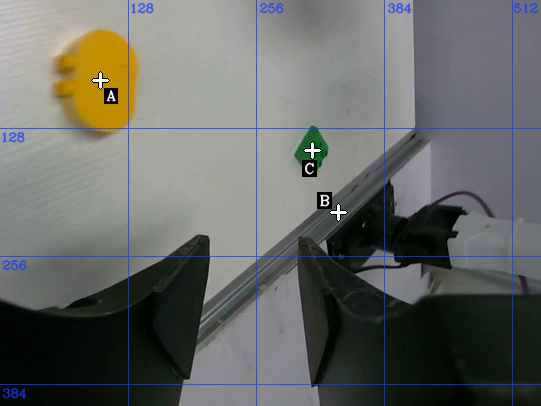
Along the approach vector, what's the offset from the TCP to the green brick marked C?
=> roughly 22.5 centimetres
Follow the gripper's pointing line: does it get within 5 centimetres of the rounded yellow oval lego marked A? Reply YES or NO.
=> NO
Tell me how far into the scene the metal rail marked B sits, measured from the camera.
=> roughly 50.4 centimetres
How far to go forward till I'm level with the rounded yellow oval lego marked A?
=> roughly 11.2 centimetres
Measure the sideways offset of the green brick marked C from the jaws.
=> 6.2 centimetres to the right
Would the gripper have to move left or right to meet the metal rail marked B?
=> right
